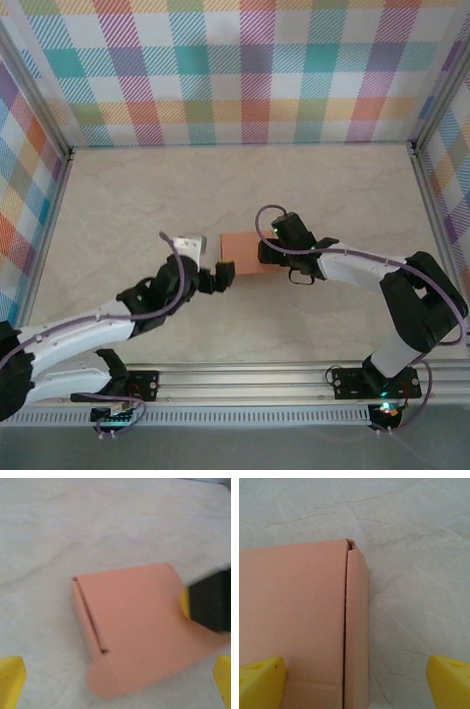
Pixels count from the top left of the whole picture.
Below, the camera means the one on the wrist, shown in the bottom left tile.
If the end effector travels 45 mm straight along where it's pointed, does it stop short of the paper box at 135,617? True or false?
true

The paper box at 135,617 sits on which side of the fingers, left or right?
right

